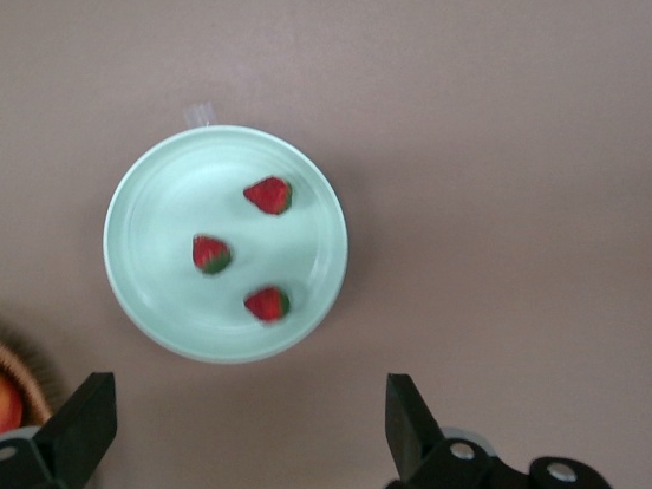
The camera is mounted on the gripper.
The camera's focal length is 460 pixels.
Would a ruler show the small red strawberry near (271, 194) as wider than 20 mm? Yes.
Would the plate near (181, 190) go between two walls 100 mm apart? No.
Please report the distance between the lens and the small red strawberry near (271, 194). Give it in millimetres. 363 mm.
What distance is the plate near (181, 190) from the camera at in millimetres? 384 mm.
